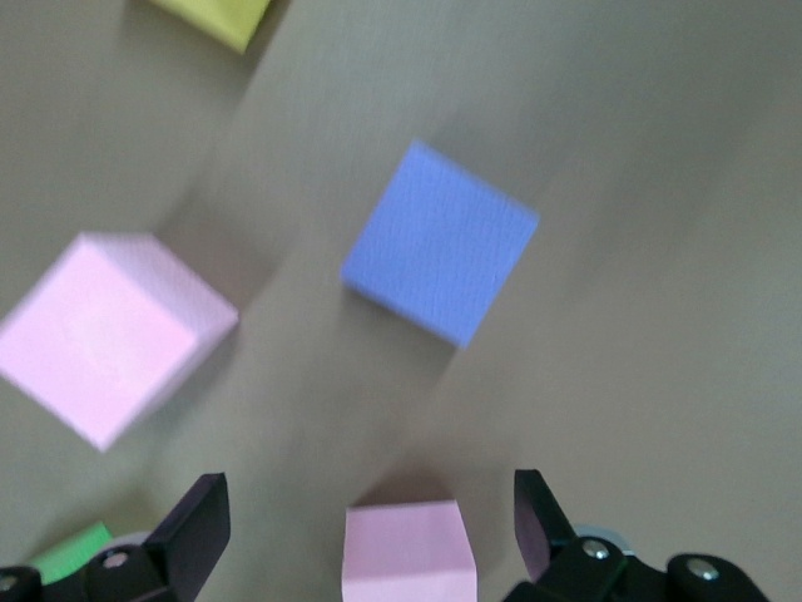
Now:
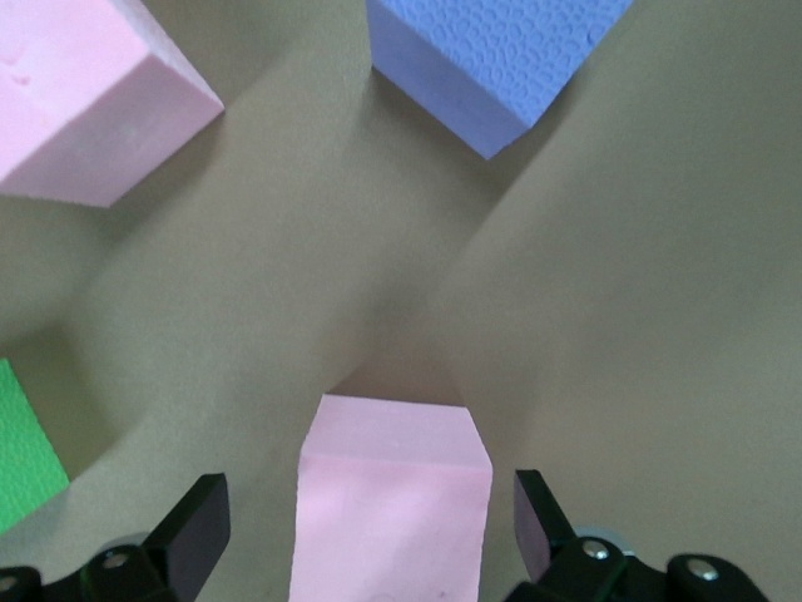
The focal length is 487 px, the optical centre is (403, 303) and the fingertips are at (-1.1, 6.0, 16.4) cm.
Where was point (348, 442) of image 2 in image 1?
[372, 561]
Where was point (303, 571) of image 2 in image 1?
out of view
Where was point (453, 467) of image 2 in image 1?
[448, 573]
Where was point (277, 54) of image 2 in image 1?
[273, 269]
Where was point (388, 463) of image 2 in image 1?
[404, 583]
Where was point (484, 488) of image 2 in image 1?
[472, 587]
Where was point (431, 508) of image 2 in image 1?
out of view
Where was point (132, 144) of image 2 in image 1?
[182, 373]
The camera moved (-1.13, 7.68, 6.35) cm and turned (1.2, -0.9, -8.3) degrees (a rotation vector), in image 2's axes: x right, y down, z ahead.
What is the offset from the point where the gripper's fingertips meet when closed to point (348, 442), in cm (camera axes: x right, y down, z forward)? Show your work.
Same point in image 1: (372, 561)
Lens distortion: small
Corrected for the turn = (372, 561) rotated by (-1.2, 0.9, 8.3) degrees = (341, 567)
Parallax in y = 567 - 442 = 125 px
Pixels from centre = 567 - 303 = 264 px
Depth = (focal length × move down - pixels from centre × move ahead) / parallax = (487 × 7.68 - 264 × 6.35) / 125 = (3740.16 - 1676.4) / 125 = 2063.76 / 125 = 16.5 cm
Right of the camera = (x - centre x) × depth / focal length = (348 - 403) × 16.5 / 487 = -1.9 cm
Down from the camera = (y - centre y) × depth / focal length = (442 - 303) × 16.5 / 487 = 4.7 cm
From the fingertips = (right, down, depth) - fingertips = (-1.9, 4.7, 16.5) - (-1.1, 6.0, 16.4) = (-0.8, -1.3, 0.1) cm
Between the fingers? maybe
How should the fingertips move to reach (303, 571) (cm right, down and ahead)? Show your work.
Same point in image 1: out of view, so can't triangulate
Depth ≈ 14.5 cm
Right of the camera = (x - centre x) × depth / focal length = (303 - 403) × 14.5 / 487 = -3.0 cm
Down from the camera = (y - centre y) × depth / focal length = (571 - 303) × 14.5 / 487 = 8.0 cm
From the fingertips = (right, down, depth) - fingertips = (-3.0, 8.0, 14.5) - (-1.1, 6.0, 16.4) = (-1.9, 2.0, -1.9) cm
Between the fingers? no
